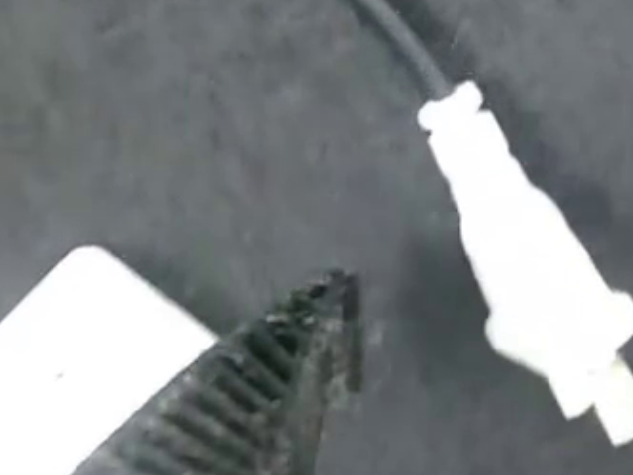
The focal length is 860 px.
Prompt: depth from camera for point (0, 20)
Response: 11.9 centimetres

Prompt: depth from camera for point (349, 296)
Response: 12.8 centimetres

Prompt: depth from camera for point (592, 229)
Response: 12.5 centimetres

Prompt: depth from camera for point (561, 126)
Response: 11.8 centimetres

Prompt: depth from camera for point (271, 77)
Response: 11.9 centimetres

Prompt: depth from camera for point (389, 289)
Response: 13.3 centimetres

